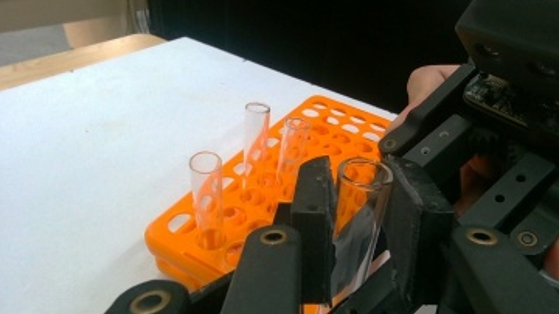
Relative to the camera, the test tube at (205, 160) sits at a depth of 16.2 cm.
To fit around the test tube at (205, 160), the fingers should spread 1.4 cm.
